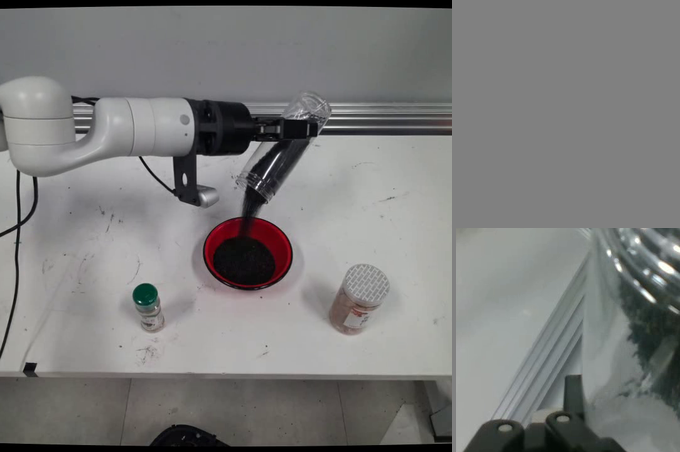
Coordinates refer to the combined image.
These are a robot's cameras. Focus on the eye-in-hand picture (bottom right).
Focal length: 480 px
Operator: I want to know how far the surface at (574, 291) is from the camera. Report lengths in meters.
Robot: 1.068
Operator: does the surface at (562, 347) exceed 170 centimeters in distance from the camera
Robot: Nope.
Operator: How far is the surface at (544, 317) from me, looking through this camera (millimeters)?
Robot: 1252
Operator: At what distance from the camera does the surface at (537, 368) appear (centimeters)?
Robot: 104.0
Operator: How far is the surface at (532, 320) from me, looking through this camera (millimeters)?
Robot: 1283
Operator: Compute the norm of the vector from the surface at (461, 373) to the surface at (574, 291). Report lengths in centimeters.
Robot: 48.7
